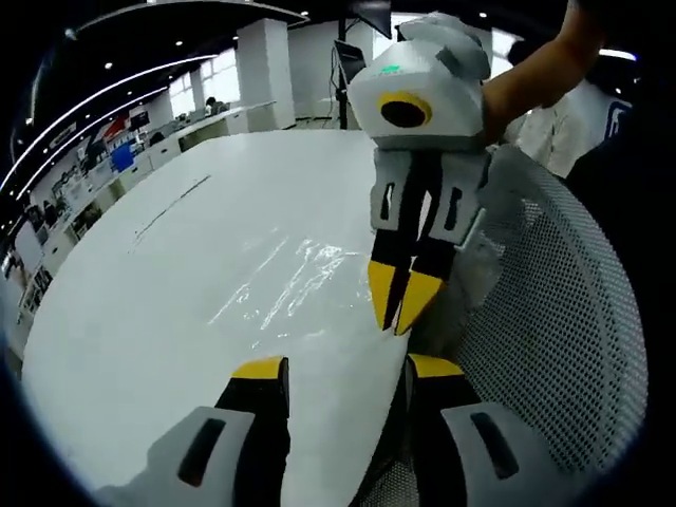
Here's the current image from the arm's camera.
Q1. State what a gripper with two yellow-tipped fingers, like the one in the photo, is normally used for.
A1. It is normally used for grasping, holding and moving objects.

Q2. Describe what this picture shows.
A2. A fisheye view over a white surface shows yellow-tipped gripper fingers at the bottom edge, another yellow-tipped gripper held near a person's arm, a grey mesh container on the right, and a cluttered room with long counters behind.

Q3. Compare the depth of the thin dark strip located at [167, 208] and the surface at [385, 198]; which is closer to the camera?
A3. Closer: the surface at [385, 198]

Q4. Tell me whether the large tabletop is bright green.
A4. No, the tabletop is white.

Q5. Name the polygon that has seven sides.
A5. A heptagon

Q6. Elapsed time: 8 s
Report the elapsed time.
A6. The elapsed time is 8 seconds.

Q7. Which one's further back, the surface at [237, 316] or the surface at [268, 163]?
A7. The surface at [268, 163] is deeper.

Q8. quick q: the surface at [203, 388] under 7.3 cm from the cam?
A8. nope

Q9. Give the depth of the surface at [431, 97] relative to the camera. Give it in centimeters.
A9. Depth: 8.1 cm.

